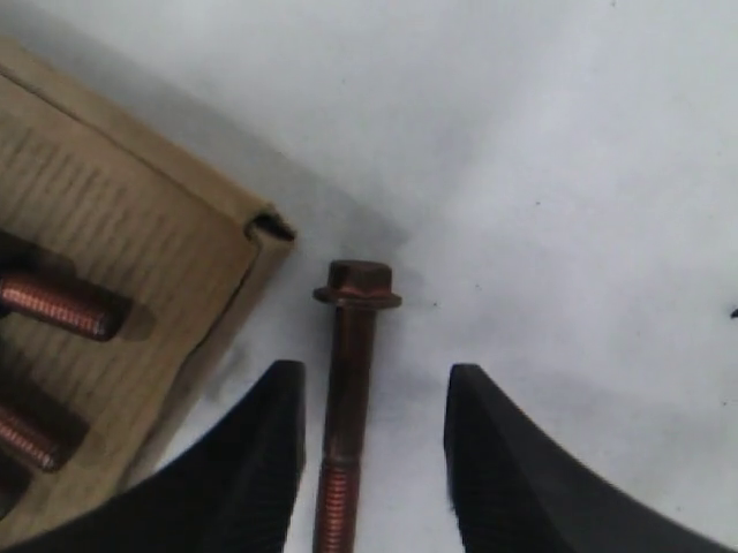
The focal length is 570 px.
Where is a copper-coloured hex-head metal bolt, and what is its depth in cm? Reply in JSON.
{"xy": [348, 392], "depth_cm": 13.2}
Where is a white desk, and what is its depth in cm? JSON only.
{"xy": [554, 173], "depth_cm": 14.0}
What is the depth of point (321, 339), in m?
0.140
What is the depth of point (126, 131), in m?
0.136
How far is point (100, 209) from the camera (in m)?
0.143
